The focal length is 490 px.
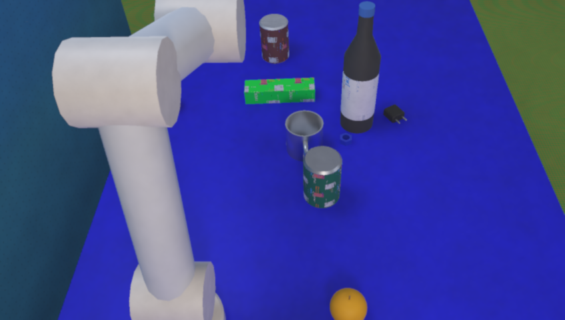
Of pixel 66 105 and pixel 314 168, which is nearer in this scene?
pixel 66 105

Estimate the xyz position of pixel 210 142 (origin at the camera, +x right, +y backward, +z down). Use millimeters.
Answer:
(-165, -1130, -40)

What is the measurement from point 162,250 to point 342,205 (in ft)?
1.46

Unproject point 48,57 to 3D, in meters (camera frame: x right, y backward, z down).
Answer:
(-0.599, -1.265, -0.262)

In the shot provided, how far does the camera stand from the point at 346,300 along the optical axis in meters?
0.79

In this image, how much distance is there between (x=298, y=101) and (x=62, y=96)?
2.497 feet

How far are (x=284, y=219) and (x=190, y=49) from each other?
1.550 ft

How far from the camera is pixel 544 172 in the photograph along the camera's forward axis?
3.377ft

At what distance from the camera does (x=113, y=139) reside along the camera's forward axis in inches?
21.35

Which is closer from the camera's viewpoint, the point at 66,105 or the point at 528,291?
the point at 66,105

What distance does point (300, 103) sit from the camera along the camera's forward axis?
1.21 meters

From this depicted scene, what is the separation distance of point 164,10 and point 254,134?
20.98 inches

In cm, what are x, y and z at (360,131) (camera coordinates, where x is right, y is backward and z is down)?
(17.9, -112.6, -6.5)

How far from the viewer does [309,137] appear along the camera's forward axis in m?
1.02

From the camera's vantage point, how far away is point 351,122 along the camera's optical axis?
1109mm

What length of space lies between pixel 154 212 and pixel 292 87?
25.93 inches

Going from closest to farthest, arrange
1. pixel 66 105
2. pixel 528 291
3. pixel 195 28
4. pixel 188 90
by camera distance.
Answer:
pixel 66 105 → pixel 195 28 → pixel 528 291 → pixel 188 90

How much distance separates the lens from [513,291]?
2.798 ft

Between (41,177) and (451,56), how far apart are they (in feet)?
3.60

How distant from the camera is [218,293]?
0.87 metres

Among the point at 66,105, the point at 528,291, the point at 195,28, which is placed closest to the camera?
the point at 66,105

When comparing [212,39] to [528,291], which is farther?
[528,291]

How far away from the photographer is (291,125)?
3.566ft
